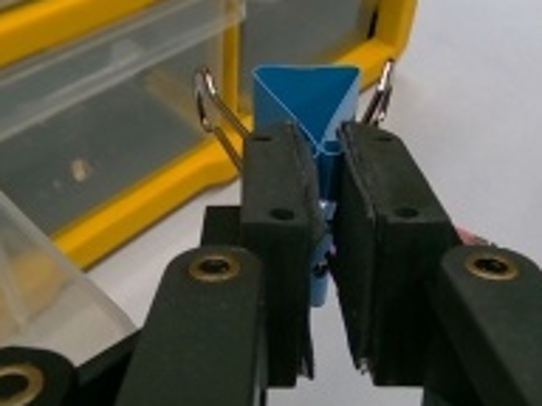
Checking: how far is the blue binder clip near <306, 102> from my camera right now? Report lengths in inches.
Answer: 6.1 in.
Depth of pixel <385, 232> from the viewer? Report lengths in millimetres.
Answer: 80 mm.
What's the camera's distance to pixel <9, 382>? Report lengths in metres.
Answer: 0.063 m.
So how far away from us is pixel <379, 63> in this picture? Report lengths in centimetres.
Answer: 34.3 cm.
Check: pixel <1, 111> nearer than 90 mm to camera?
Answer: No.
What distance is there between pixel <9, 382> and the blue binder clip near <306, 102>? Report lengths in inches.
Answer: 4.3 in.
